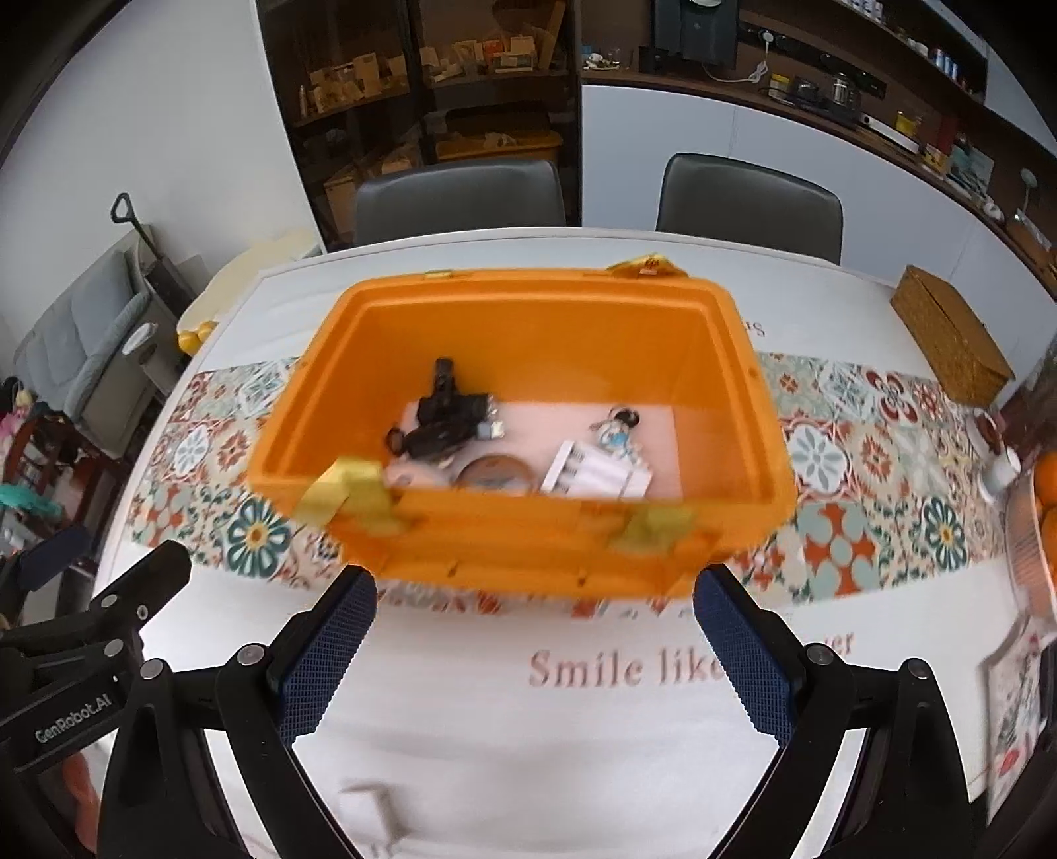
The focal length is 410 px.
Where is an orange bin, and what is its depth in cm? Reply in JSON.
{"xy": [633, 332], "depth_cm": 29.6}
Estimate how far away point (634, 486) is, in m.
0.302
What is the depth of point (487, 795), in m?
0.210
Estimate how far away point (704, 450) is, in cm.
27.0
